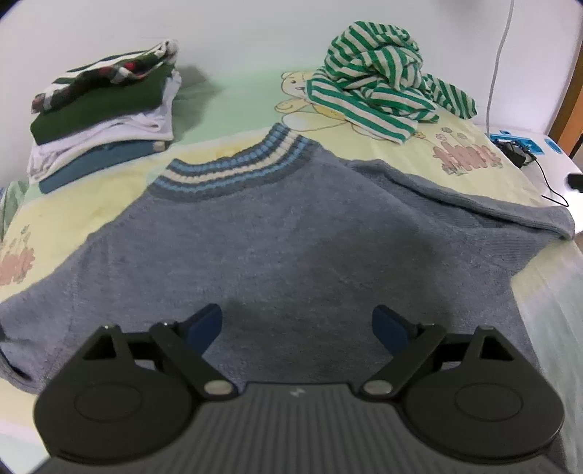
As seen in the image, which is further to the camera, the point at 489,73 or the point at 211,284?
the point at 489,73

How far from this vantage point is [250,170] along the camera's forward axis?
0.246 m

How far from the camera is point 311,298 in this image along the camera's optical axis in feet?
0.581

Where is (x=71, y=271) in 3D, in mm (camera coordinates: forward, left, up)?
(176, 203, -25)

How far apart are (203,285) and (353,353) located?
0.112 meters

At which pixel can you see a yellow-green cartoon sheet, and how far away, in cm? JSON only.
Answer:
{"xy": [226, 109], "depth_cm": 36.7}

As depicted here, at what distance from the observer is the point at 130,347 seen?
0.081m

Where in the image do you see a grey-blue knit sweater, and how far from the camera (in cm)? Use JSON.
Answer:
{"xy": [277, 233], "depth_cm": 21.0}

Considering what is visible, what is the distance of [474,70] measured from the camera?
1.714ft

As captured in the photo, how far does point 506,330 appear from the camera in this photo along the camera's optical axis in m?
0.159

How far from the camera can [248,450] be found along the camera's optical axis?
4.0 centimetres

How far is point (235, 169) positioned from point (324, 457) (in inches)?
9.62

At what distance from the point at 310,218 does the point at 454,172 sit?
0.195 m

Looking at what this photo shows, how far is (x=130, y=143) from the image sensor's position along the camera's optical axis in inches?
10.93

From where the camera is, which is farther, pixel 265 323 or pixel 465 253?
pixel 465 253

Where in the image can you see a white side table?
[539, 160]

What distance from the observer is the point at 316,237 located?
0.678ft

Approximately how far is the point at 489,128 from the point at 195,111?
834 millimetres

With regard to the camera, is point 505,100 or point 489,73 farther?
point 505,100

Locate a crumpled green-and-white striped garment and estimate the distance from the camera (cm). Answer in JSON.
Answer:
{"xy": [383, 84], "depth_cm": 31.1}

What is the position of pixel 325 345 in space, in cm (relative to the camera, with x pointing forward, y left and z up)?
(15.8, -1.5, -6.2)
